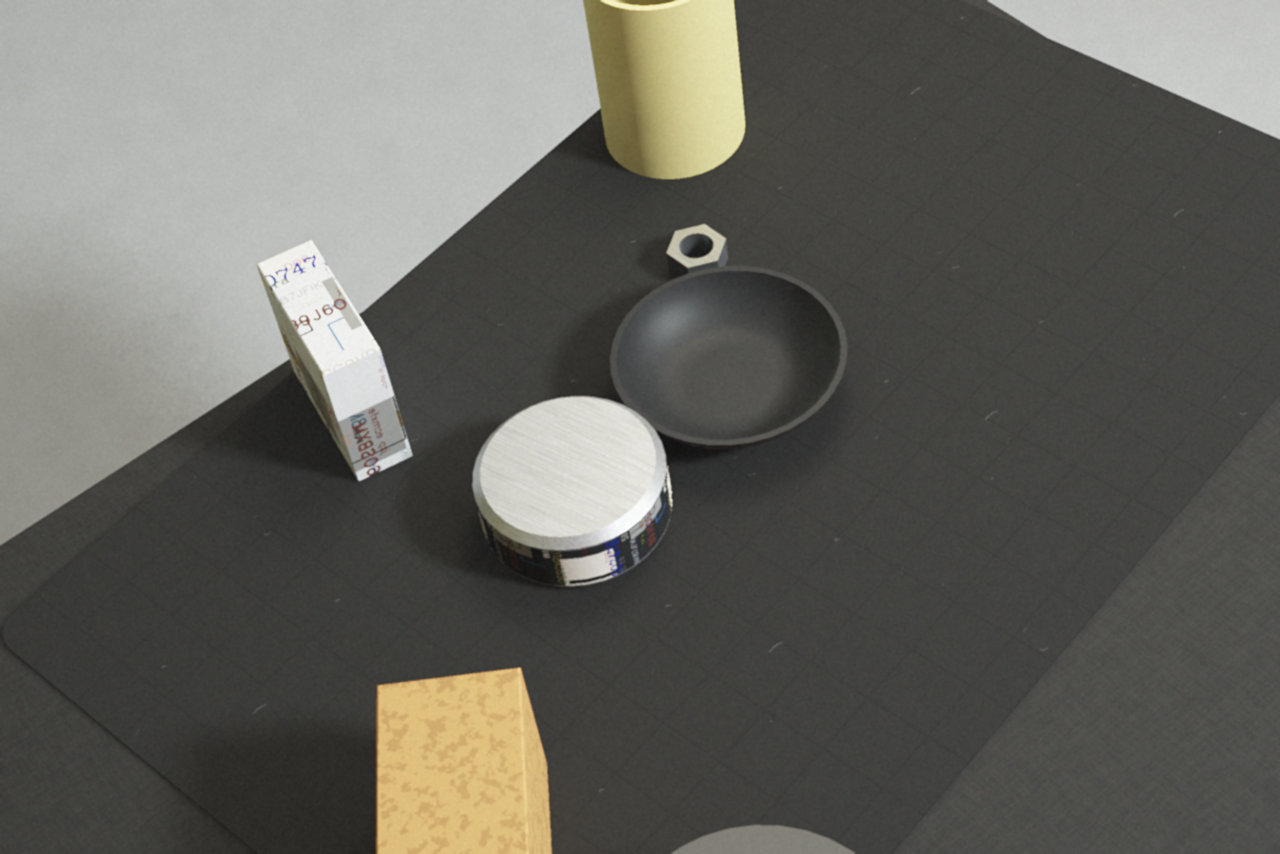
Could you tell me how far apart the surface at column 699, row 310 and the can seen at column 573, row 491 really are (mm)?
135 millimeters
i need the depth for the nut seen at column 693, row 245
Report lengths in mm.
1047 millimeters
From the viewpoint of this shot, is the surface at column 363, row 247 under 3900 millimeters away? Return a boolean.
true
